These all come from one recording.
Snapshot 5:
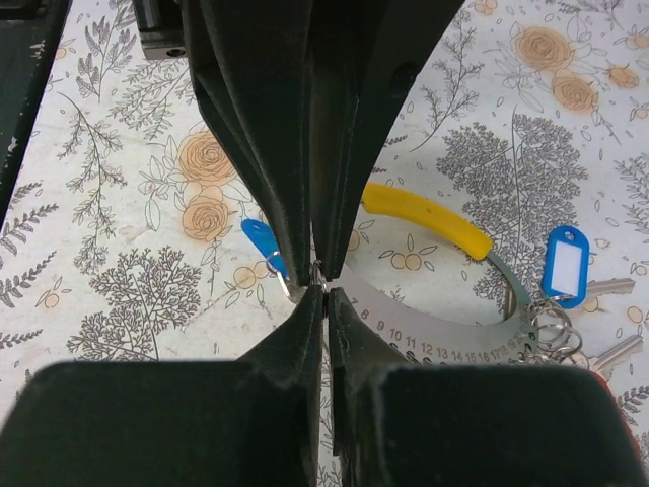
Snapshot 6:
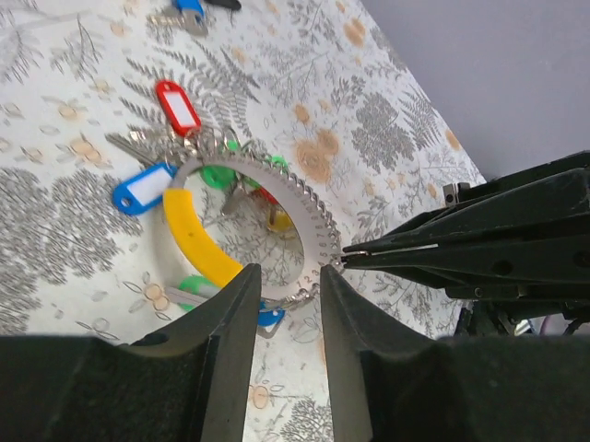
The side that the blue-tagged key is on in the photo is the left.
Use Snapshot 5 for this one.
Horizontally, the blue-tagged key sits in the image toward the right.
